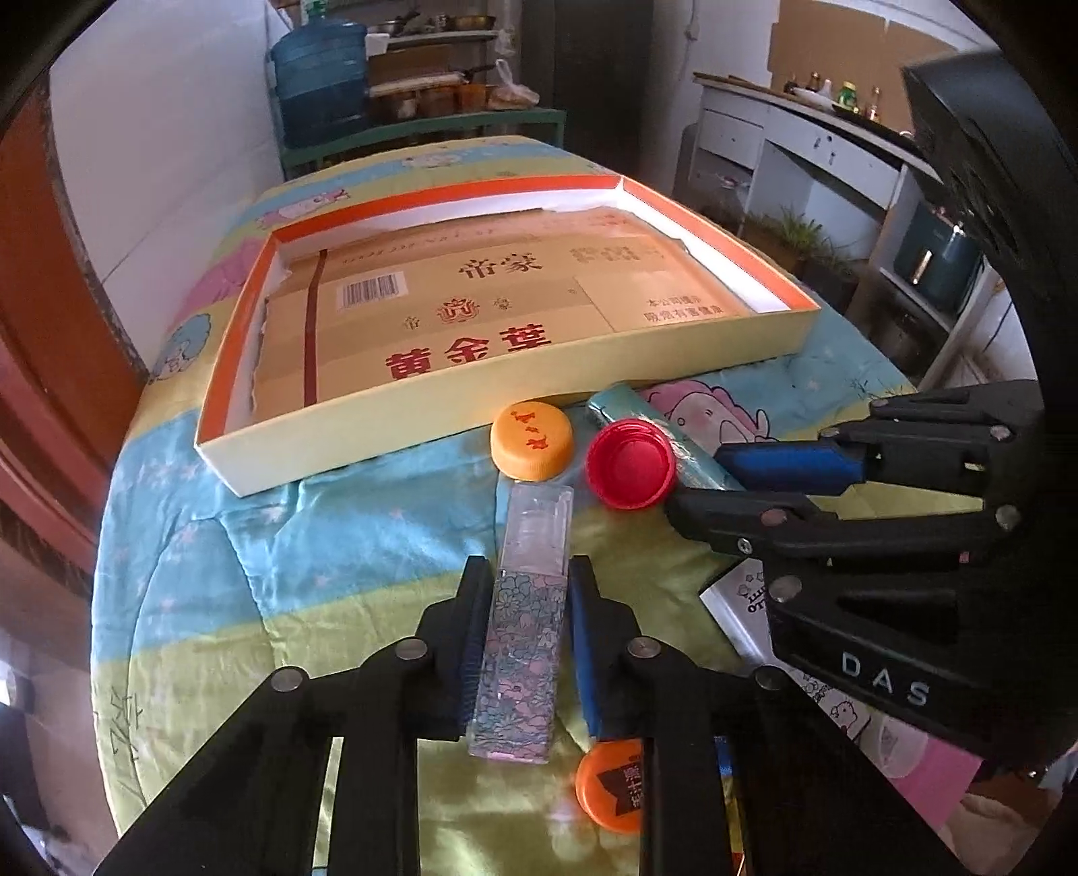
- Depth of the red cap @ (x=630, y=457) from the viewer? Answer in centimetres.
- ~13.9 cm
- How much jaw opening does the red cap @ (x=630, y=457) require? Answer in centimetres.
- ~3.0 cm
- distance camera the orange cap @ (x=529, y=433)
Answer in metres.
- ~0.144 m
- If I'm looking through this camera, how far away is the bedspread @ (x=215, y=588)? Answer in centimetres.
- ~11.4 cm
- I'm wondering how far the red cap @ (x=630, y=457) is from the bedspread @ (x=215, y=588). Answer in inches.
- ~6.2 in
